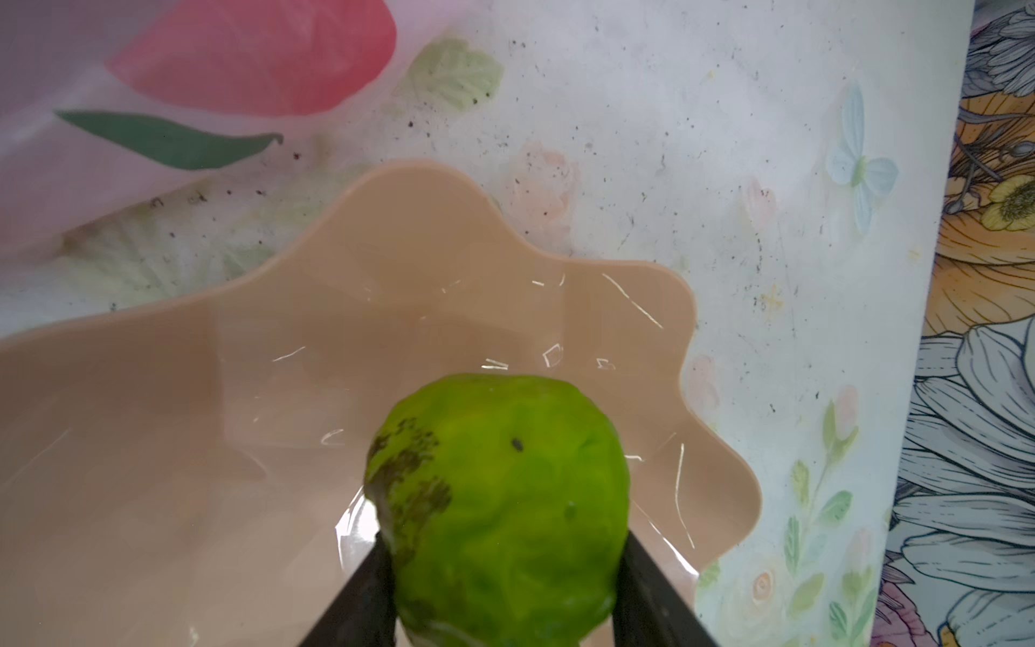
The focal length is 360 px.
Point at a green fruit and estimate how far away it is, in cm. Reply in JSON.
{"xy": [497, 470], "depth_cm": 7.4}
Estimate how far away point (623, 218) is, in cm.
20.7
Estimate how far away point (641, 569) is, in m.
0.075
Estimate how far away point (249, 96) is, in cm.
8.0
